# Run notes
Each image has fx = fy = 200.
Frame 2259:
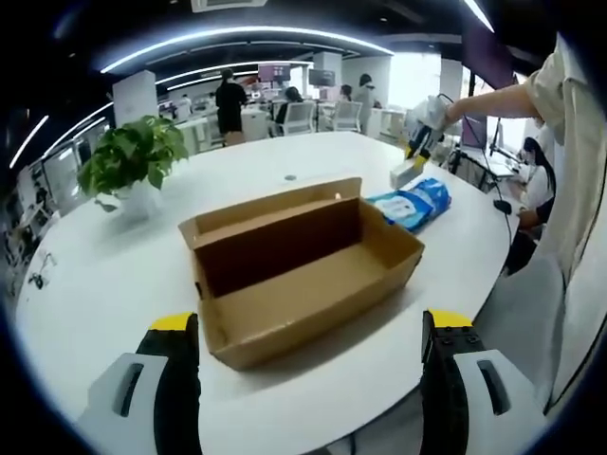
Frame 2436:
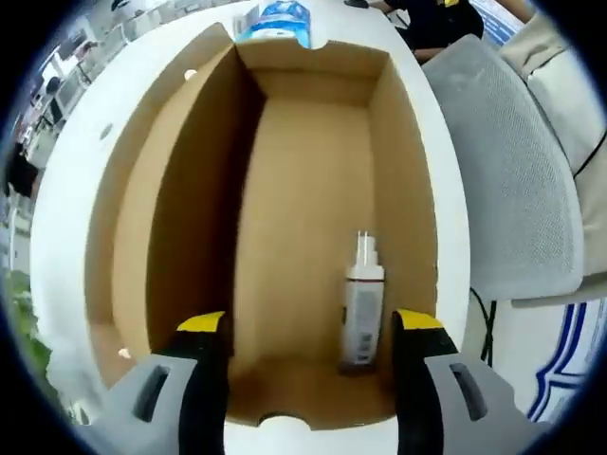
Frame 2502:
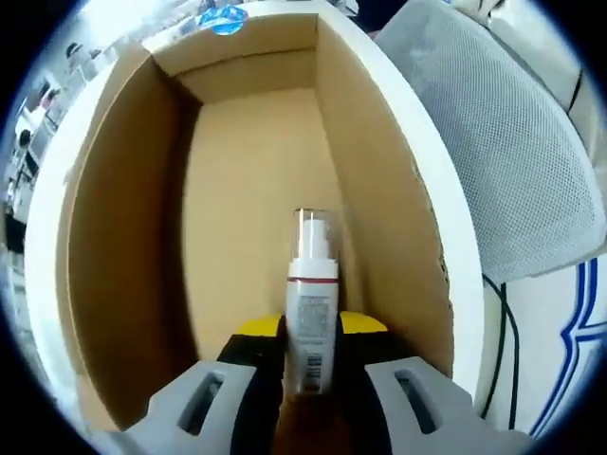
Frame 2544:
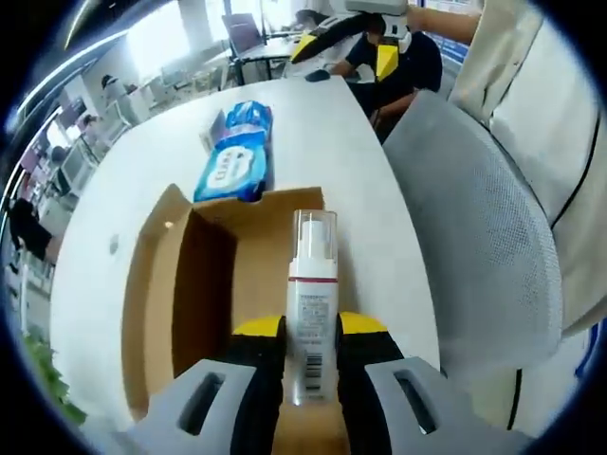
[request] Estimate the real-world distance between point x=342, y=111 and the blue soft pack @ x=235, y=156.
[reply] 12.1in.
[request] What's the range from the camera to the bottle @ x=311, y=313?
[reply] 3.8in.
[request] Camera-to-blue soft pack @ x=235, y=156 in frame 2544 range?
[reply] 12.6in.
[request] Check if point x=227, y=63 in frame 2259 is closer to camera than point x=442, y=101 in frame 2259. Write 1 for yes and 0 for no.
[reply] 0
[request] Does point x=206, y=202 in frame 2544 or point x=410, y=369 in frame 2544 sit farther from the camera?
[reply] Point x=206, y=202 in frame 2544.
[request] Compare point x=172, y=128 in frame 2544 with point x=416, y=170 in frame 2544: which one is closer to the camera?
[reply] Point x=416, y=170 in frame 2544.
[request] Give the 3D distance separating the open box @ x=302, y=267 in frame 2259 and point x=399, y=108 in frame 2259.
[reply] 219.0in.
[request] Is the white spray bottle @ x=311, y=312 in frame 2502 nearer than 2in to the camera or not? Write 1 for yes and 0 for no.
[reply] 0
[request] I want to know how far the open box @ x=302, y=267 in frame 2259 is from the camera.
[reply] 13.1in.
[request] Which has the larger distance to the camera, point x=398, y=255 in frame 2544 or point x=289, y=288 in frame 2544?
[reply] Point x=398, y=255 in frame 2544.
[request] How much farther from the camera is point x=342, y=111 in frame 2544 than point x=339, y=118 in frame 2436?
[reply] 9.8in.
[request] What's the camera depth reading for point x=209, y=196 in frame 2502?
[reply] 5.5in.
